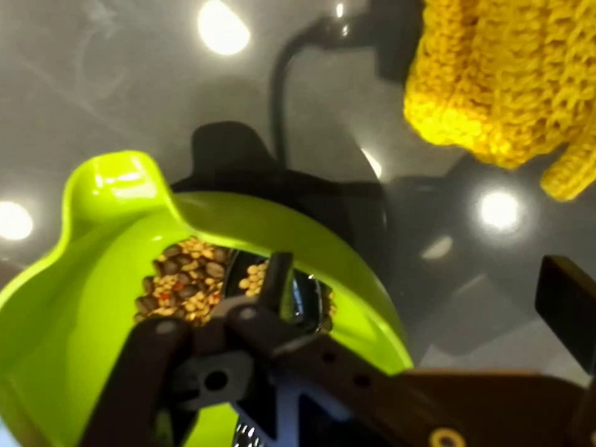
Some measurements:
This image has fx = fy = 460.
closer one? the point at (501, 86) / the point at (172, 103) The point at (501, 86).
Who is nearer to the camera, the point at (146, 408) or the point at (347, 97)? The point at (146, 408).
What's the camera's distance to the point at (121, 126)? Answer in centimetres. 24.0 cm.
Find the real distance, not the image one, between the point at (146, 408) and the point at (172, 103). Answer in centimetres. 17.6 cm.
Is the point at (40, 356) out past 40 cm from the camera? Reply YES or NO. NO.
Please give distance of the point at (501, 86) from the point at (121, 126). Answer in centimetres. 18.2 cm.
